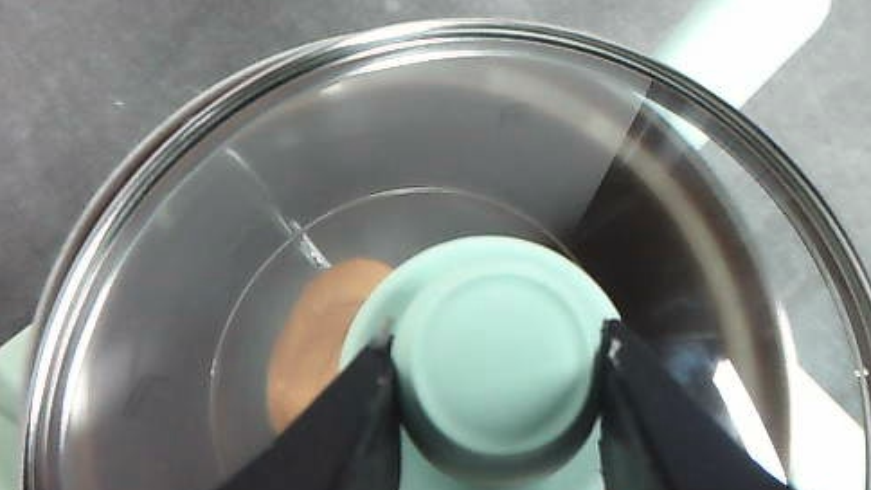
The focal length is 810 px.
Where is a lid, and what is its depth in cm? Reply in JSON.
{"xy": [348, 155], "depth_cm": 17.3}
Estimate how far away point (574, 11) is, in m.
0.361
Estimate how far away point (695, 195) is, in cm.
17.4
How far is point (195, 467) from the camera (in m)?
0.159
